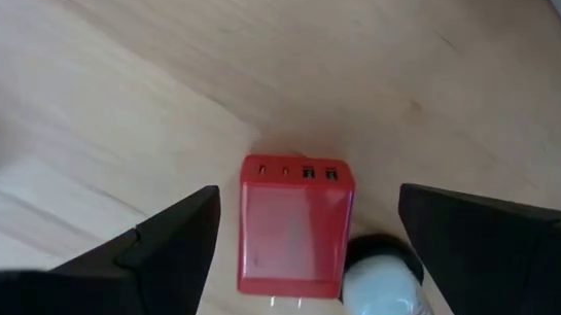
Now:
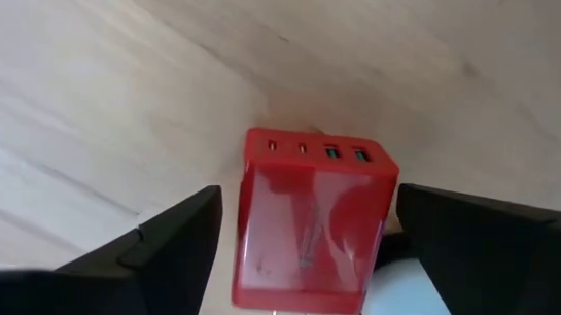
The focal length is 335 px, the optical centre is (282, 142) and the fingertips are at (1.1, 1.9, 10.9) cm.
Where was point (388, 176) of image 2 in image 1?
[350, 190]
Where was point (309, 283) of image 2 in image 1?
[296, 274]
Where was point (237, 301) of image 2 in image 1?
[242, 288]
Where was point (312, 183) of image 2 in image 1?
[292, 198]
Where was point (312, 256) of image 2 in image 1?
[297, 253]
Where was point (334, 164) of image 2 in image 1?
[309, 182]
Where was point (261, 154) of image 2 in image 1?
[253, 177]
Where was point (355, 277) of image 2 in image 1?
[332, 269]
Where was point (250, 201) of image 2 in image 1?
[247, 212]
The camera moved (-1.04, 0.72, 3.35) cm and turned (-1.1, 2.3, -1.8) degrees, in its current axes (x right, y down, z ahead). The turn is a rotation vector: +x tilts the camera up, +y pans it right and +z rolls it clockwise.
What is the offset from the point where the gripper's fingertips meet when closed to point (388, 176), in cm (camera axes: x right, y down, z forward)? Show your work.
In image 1: (350, 190)
Lens distortion: small
Without the rotation = (350, 190) rotated by (1.1, -2.3, 1.8) degrees = (335, 185)
Shift in x = 335 - 388 = -53 px
Pixels from centre = 335 - 282 = 53 px
Depth = (focal length * move right - pixels from centre * move ahead) / shift = (335 * (-1.04) - 53 * 3.35) / (-53) = (-348.4 - 177.55) / (-53) = -525.95 / (-53) = 9.9 cm
Right of the camera = (x - centre x) * depth / focal length = (388 - 282) * 9.9 / 335 = 3.1 cm
Down from the camera = (y - centre y) * depth / focal length = (176 - 142) * 9.9 / 335 = 1.0 cm
Offset = (right, down, depth) - fingertips = (3.1, 1.0, 9.9) - (1.1, 1.9, 10.9) = (2.0, -0.9, -1.0) cm
Between the fingers? maybe
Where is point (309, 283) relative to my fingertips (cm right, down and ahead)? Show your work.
In image 1: (296, 274)
Lens distortion: small
Without the rotation = (296, 274) rotated by (1.1, -2.3, 1.8) degrees = (278, 267)
Shift in x = 278 - 309 = -31 px
Pixels from centre = 278 - 282 = -4 px
Depth = (focal length * move right - pixels from centre * move ahead) / shift = (335 * (-1.04) - (-4) * 3.35) / (-31) = (-348.4 - (-13.4)) / (-31) = -335 / (-31) = 10.8 cm
Right of the camera = (x - centre x) * depth / focal length = (309 - 282) * 10.8 / 335 = 0.9 cm
Down from the camera = (y - centre y) * depth / focal length = (283 - 142) * 10.8 / 335 = 4.5 cm
Offset = (right, down, depth) - fingertips = (0.9, 4.5, 10.8) - (1.1, 1.9, 10.9) = (-0.2, 2.6, -0.1) cm
Between the fingers? no
